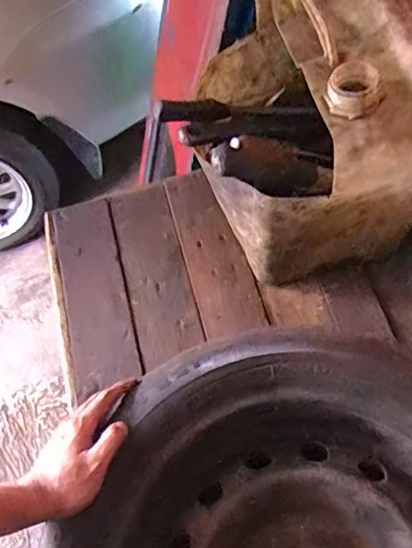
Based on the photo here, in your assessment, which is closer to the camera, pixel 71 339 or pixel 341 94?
pixel 341 94

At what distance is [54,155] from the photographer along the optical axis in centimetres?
154.2

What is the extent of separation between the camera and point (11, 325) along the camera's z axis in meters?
1.642

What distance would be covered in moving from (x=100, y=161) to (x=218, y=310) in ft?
3.225

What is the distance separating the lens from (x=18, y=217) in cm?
169.8

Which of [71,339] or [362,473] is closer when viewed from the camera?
[362,473]

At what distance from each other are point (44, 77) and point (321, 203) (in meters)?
1.064

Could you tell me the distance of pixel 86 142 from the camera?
5.084ft

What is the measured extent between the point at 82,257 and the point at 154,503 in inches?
17.88

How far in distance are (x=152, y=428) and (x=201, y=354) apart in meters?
0.096

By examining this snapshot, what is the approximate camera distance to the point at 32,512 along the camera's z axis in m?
0.454

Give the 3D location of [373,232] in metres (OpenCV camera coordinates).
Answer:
(0.227, -0.055, 0.736)

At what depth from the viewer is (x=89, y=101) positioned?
5.122 feet

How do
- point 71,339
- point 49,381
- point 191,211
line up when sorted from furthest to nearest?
point 49,381
point 191,211
point 71,339

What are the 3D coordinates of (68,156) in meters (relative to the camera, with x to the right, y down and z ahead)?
(-0.389, -0.330, 1.554)

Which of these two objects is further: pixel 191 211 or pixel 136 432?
pixel 191 211

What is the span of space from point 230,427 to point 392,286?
361mm

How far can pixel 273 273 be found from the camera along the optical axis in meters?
0.771

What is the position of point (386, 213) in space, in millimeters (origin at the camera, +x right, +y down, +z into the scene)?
(233, -77, 702)

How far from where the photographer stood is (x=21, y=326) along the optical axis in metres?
1.644

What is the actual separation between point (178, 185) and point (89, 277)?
0.694 feet

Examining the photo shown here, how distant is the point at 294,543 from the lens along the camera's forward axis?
1.714 ft

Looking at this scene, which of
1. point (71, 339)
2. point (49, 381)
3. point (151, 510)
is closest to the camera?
point (151, 510)
